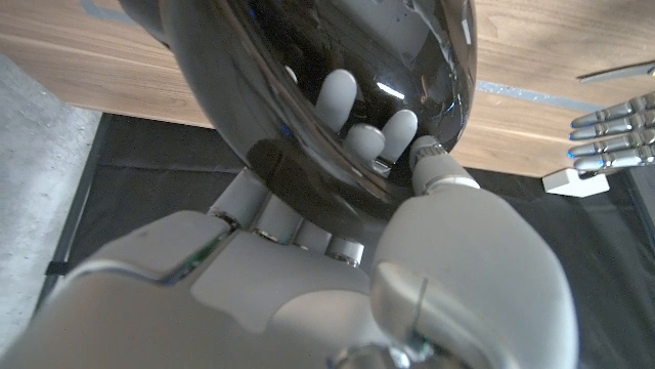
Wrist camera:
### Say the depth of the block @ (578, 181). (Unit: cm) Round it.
roughly 67 cm

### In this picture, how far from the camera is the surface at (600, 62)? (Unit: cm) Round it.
roughly 37 cm

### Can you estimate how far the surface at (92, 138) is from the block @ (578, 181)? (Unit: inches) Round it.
roughly 52 in

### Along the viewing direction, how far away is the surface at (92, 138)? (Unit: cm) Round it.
roughly 56 cm

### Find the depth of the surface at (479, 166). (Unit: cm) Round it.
roughly 69 cm

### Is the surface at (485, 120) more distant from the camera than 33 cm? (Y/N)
Y

